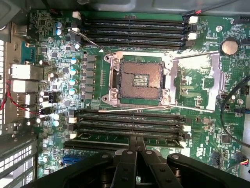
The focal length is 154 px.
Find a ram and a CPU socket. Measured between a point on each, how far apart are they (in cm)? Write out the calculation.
Ram: at (98, 136), depth: about 20.2 cm
CPU socket: at (140, 80), depth: about 20.9 cm
Offset in the image plane: about 9.3 cm
Depth offset = 20.9 - 20.2 = 0.7 cm
Straight-line distance = sqrt(offset in the image plane^2 + depth offset^2) = sqrt(9.3^2 + 0.7^2) = 9.3 cm
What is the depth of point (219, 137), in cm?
20.7
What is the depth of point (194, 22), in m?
0.188
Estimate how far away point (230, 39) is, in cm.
19.8
